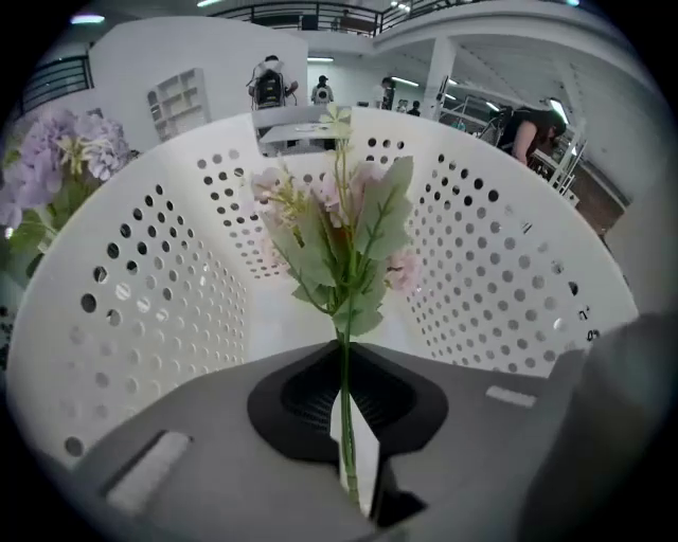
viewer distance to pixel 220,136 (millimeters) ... 91
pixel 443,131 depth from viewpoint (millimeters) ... 110
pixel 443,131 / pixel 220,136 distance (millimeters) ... 200
